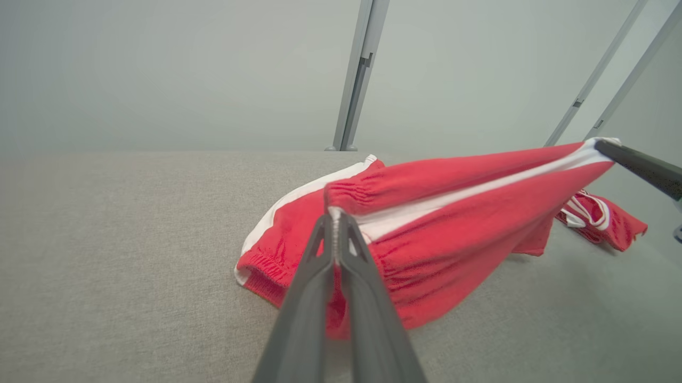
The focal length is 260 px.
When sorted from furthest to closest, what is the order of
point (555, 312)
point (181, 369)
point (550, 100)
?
point (550, 100)
point (555, 312)
point (181, 369)

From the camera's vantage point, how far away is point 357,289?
7.2 centimetres

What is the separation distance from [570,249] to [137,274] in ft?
1.704

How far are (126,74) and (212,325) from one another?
0.589 meters

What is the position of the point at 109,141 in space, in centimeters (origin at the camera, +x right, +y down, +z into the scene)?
(-51.9, -13.6, 57.1)

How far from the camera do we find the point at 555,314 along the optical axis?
10.47 inches

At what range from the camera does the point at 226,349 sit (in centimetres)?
18.0

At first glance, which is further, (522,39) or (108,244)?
(522,39)

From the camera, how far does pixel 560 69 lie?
929 mm

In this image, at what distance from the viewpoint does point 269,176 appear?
0.360 metres

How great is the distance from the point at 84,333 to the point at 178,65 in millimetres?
557

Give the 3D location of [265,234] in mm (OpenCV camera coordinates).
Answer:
(-68, 30, 239)

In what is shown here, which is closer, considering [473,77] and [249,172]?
[249,172]

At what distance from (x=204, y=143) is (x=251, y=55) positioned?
0.241m

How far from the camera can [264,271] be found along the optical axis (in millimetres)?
207

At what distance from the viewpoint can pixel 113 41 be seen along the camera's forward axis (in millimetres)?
478

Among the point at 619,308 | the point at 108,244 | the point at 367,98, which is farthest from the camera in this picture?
the point at 367,98

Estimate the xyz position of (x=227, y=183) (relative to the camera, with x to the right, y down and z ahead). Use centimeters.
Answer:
(-14.2, -2.3, 32.9)

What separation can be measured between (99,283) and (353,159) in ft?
1.202

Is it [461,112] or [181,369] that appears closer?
[181,369]

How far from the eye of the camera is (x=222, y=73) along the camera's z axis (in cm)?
58.1

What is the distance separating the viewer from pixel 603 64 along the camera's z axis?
3.131 feet

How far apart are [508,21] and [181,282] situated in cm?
103.2
